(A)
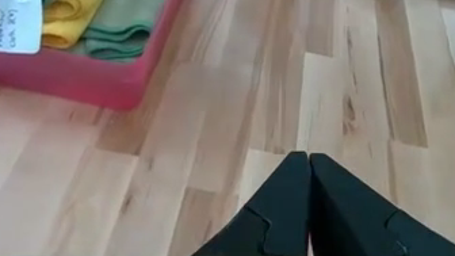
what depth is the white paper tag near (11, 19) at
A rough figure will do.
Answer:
about 342 mm
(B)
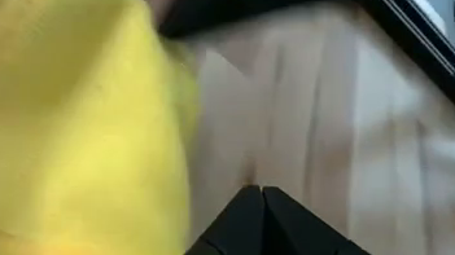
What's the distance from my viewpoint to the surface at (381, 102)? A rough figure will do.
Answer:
about 357 mm
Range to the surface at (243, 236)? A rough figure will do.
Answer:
about 75 mm
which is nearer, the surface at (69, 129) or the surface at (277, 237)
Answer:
the surface at (277, 237)
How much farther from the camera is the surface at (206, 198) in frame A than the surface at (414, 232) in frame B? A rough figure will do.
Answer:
59 mm
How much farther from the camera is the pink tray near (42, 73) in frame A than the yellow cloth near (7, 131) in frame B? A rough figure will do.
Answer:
250 mm
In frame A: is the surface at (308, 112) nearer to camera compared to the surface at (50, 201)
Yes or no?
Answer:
no
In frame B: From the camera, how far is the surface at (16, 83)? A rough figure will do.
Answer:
about 135 mm
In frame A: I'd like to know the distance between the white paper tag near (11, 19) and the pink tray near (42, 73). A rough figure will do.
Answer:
about 52 mm
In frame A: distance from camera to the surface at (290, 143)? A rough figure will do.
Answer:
about 404 mm
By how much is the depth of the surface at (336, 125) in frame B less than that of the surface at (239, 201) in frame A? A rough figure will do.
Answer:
68 mm
